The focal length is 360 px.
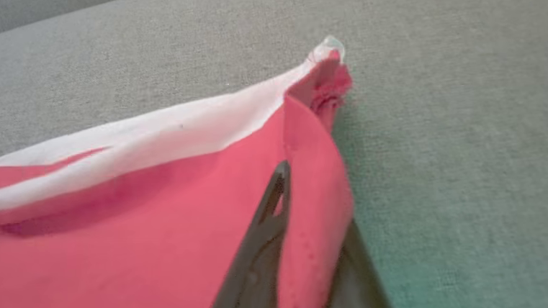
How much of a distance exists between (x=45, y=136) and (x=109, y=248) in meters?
0.089

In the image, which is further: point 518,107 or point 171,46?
point 171,46

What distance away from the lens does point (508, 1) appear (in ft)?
0.669

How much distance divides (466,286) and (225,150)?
0.116 m

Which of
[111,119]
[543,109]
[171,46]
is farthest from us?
[171,46]

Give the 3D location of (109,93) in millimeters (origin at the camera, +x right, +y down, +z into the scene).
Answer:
(-97, -36, 214)

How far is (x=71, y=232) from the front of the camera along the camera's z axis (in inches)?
6.62

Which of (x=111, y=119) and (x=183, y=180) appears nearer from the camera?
(x=183, y=180)

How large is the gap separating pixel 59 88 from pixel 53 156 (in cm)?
5.8

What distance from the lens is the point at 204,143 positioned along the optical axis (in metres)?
0.170

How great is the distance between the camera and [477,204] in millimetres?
145

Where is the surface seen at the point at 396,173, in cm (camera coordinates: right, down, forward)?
(5.5, 0.9, 15.7)

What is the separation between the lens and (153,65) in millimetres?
222

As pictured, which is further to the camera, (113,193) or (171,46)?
(171,46)

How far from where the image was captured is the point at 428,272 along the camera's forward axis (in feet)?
0.445

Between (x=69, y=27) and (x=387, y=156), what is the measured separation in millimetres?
251

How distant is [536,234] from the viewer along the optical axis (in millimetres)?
135

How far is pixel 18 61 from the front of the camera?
256 millimetres

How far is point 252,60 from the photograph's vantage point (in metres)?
0.207

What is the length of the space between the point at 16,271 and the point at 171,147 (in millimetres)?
85

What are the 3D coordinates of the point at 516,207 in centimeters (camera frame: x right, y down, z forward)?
(10.1, 2.3, 14.1)

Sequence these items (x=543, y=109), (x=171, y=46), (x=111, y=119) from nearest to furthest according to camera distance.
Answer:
(x=543, y=109) < (x=111, y=119) < (x=171, y=46)

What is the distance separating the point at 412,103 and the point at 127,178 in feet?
0.470
